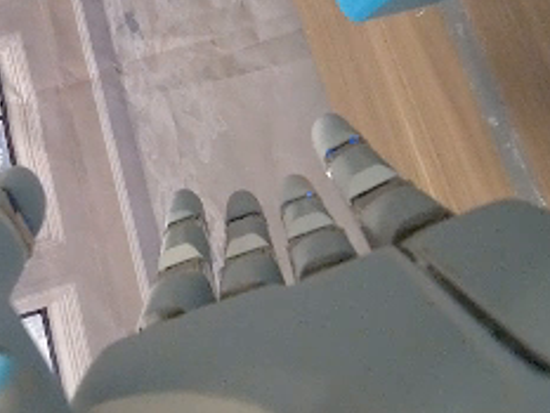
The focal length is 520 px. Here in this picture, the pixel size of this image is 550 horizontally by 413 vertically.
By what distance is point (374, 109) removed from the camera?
0.384m

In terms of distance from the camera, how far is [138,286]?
1.505 ft

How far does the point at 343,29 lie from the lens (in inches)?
15.40

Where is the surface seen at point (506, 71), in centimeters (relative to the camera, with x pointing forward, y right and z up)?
(22.1, 8.5, 4.9)

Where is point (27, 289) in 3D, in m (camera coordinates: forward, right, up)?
(0.450, -0.227, -0.070)

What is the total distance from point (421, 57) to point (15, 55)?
0.380 meters

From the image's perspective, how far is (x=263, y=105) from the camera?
490 mm

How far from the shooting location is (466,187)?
291 millimetres

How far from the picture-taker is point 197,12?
0.493 metres

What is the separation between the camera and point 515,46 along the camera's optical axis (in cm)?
21.0

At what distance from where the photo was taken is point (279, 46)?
498 millimetres

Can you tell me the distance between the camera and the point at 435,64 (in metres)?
0.275

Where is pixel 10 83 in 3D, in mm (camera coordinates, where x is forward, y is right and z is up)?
(465, -258, 110)
